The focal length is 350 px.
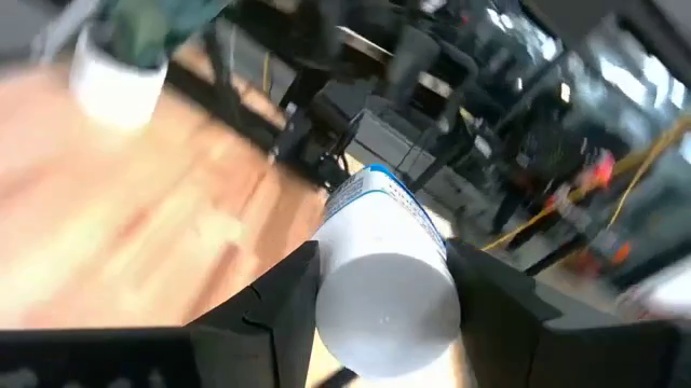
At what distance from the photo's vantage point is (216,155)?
52.7cm

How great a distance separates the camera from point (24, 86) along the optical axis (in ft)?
1.327

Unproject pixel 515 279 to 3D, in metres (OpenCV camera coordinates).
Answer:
(0.035, 0.019, 0.076)

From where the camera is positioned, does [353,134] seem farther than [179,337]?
Yes

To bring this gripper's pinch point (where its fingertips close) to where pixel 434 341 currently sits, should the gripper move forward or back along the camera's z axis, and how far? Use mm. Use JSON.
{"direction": "back", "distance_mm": 22}

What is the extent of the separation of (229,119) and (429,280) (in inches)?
22.55

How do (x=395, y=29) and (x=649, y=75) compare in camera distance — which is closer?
(x=395, y=29)

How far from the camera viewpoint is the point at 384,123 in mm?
3340

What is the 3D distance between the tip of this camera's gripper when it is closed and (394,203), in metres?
0.017

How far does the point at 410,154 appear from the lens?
3.278 meters

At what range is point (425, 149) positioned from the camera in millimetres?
3430

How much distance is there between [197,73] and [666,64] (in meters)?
3.987

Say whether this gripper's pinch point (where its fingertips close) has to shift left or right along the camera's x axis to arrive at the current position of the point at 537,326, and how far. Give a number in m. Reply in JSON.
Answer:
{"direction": "right", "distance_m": 0.021}

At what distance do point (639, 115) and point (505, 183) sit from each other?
208.5 centimetres

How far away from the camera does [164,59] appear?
1.552 ft

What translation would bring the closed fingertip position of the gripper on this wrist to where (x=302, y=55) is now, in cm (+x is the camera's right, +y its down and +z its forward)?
(-4.9, -12.6, 16.3)

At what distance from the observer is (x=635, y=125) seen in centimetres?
335.3

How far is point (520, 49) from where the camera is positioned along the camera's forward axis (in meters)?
3.195

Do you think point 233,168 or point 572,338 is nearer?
point 572,338

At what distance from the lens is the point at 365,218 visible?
0.338 feet

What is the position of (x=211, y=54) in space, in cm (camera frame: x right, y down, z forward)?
(-21.9, -21.5, 53.8)

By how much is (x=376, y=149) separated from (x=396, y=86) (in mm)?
2789

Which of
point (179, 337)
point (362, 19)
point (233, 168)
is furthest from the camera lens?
point (233, 168)

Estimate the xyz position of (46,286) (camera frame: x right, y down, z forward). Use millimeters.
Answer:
(-255, 77, 289)

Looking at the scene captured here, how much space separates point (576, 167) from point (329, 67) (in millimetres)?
2280

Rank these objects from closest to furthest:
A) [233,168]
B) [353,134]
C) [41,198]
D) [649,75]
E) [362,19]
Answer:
[362,19] < [41,198] < [233,168] < [353,134] < [649,75]

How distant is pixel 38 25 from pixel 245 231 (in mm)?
410
